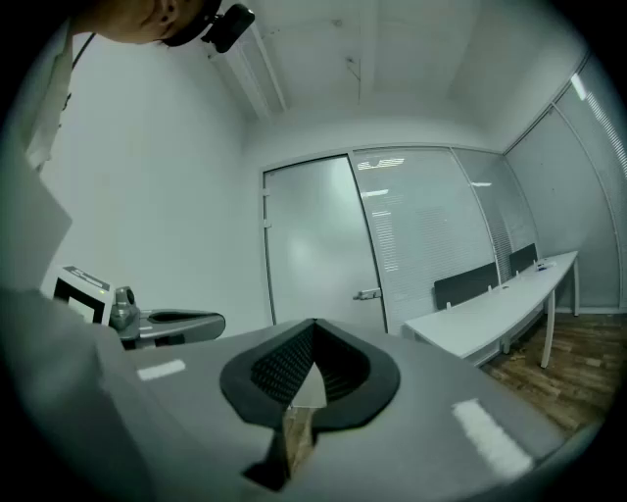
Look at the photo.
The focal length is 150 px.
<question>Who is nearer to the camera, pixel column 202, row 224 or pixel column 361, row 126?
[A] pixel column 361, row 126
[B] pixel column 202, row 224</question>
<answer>B</answer>
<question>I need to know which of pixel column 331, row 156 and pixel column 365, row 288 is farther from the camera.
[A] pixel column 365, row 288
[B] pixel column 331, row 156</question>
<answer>B</answer>
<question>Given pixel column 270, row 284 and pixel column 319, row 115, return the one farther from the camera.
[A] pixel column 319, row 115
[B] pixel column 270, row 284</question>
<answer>A</answer>
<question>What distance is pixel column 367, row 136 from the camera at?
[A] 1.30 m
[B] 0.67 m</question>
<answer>A</answer>
